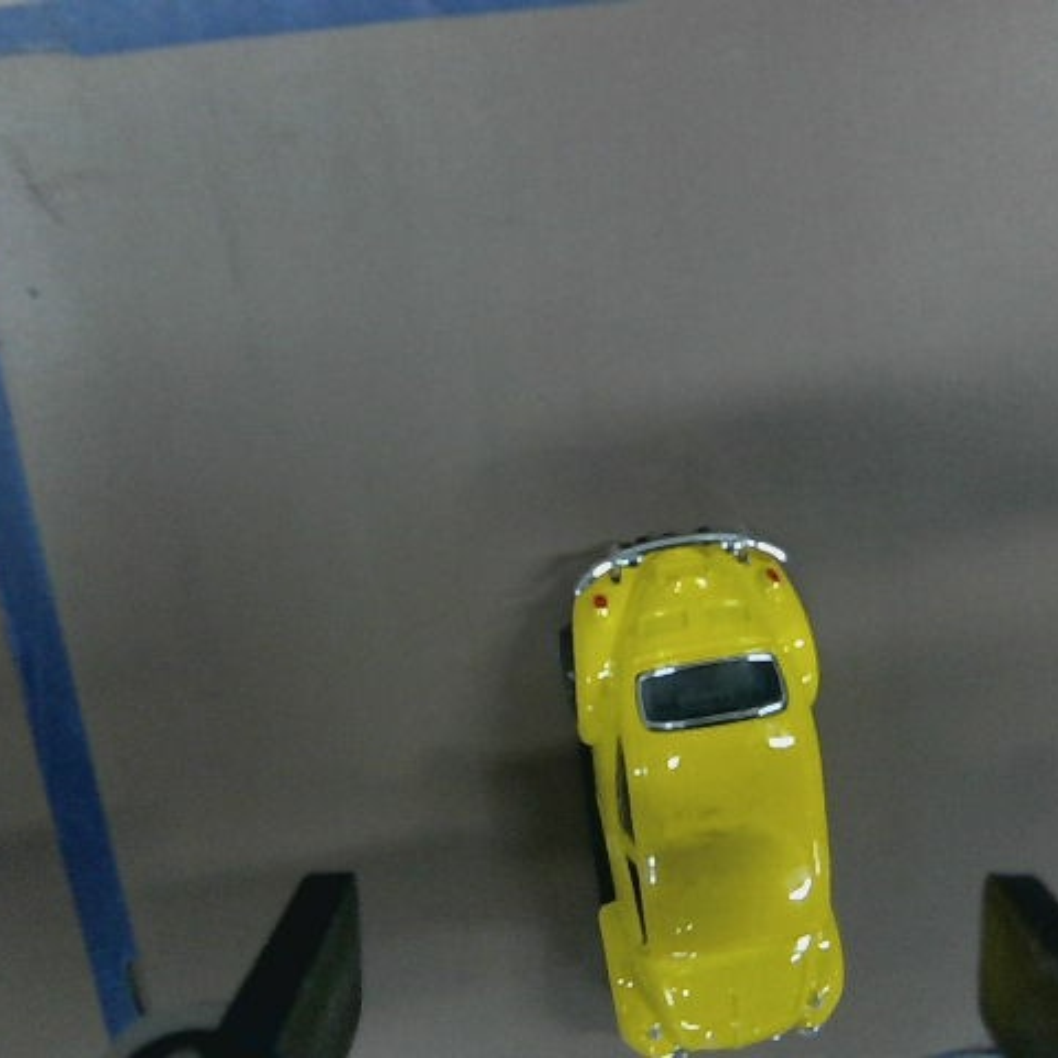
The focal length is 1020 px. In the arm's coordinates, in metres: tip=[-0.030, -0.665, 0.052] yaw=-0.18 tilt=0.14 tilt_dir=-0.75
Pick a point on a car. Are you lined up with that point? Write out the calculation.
Car: at (691, 644)
Spot straight below the gripper: (636, 831)
Gap right in the picture ≈ 0.011 m
Gap up in the picture ≈ 0.033 m
Picture right, in the arm's axes = (cos(yaw), sin(yaw)) = (cos(-0.18), sin(-0.18)) = (0.984, -0.179)
Picture up, in the arm's axes = (-sin(yaw), cos(yaw)) = (0.179, 0.984)
Move = gap right × picture right + gap up × picture up = 0.011 × (0.984, -0.179) + 0.033 × (0.179, 0.984) = (0.017, 0.031) m
Goal = tip + move = (-0.030, -0.665) + (0.017, 0.031) = (-0.013, -0.634) m
Length of the move = √(0.017² + 0.031²) = 0.035 m
Lined up (within 0.02 m)? 0.035 ≥ 0.02, so no
